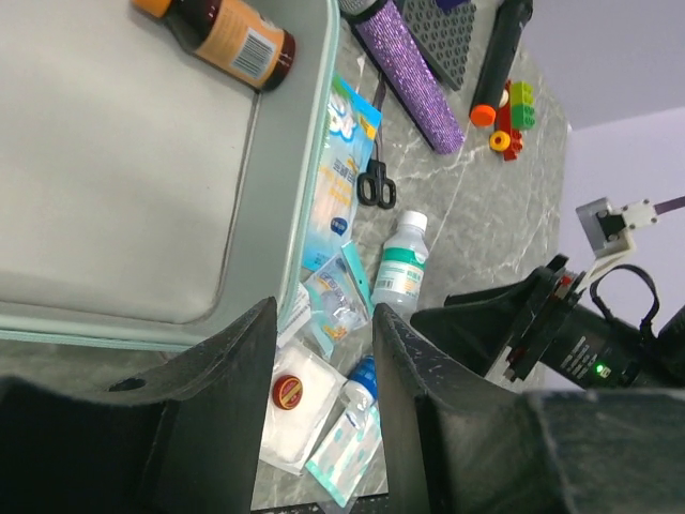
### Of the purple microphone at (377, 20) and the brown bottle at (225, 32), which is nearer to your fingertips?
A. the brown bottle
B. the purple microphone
A. the brown bottle

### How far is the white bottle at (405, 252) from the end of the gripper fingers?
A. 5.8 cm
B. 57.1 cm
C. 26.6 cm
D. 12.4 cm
C. 26.6 cm

